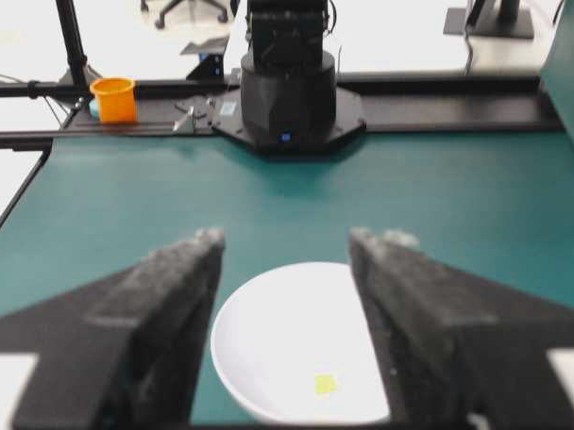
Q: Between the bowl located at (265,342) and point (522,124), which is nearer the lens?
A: It's the bowl located at (265,342).
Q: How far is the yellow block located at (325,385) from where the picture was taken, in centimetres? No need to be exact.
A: Around 44 cm.
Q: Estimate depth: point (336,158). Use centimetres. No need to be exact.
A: It's about 76 cm away.
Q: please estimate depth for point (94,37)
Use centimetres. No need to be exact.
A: I'd say 309 cm.
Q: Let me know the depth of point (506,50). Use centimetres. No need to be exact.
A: Around 110 cm.
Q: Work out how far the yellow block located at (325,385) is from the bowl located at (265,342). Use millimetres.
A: It comes to 54 mm.
